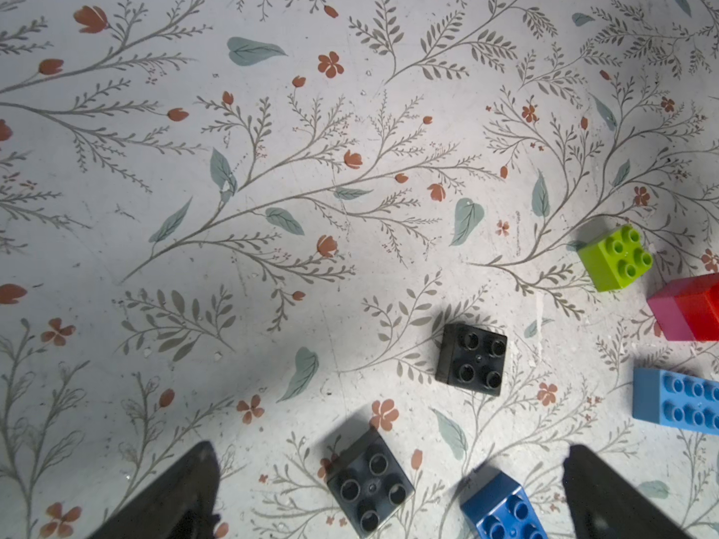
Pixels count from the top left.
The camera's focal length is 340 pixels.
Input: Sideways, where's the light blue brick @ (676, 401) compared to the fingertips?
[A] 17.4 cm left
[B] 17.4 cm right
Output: B
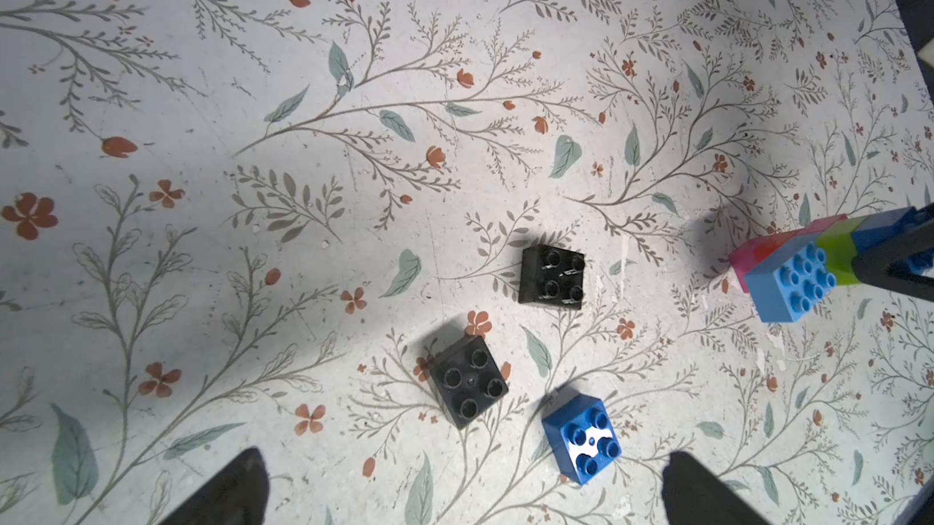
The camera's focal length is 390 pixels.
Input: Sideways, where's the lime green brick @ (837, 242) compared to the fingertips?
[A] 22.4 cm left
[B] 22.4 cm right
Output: B
